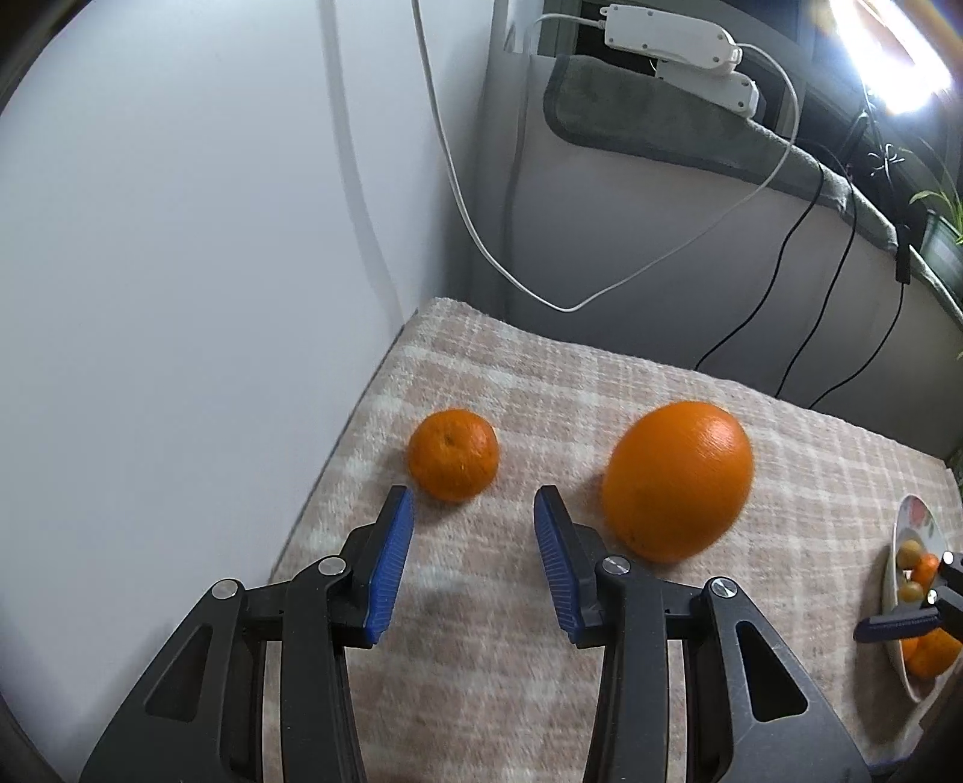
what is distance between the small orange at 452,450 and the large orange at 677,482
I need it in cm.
8.6cm

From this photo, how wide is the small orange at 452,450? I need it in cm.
3.8cm

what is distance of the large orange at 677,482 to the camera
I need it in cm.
11.5cm

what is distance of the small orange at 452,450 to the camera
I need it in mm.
143mm

